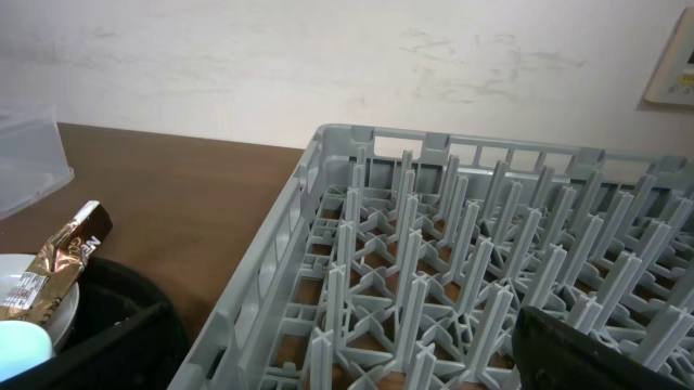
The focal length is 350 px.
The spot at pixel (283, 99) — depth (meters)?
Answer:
0.614
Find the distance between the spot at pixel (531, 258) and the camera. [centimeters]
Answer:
37.5
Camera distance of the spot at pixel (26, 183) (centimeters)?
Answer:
44.3
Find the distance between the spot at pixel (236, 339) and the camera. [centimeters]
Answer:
19.8
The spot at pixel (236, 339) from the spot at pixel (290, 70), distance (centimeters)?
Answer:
48.7
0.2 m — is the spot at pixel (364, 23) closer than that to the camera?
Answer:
no
